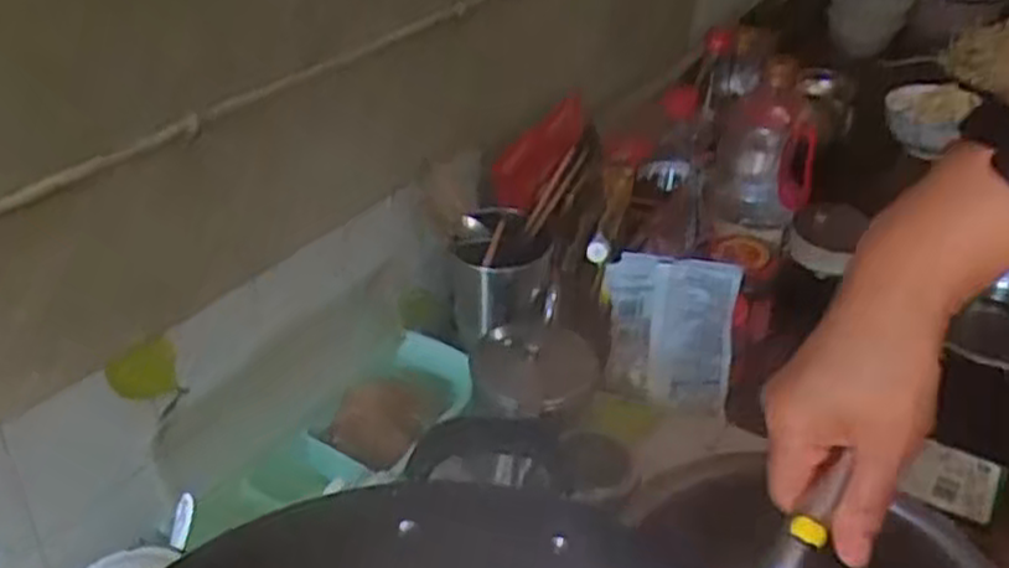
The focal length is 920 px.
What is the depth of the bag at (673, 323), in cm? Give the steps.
Edge pixels: (673, 257), (673, 408)
True size ≈ 13.9 cm
Size in the image = 408 − 257 = 151 px
Distance from the camera = focal length × true size / size in the image = 920 × 13.9 / 151 = 84.7 cm
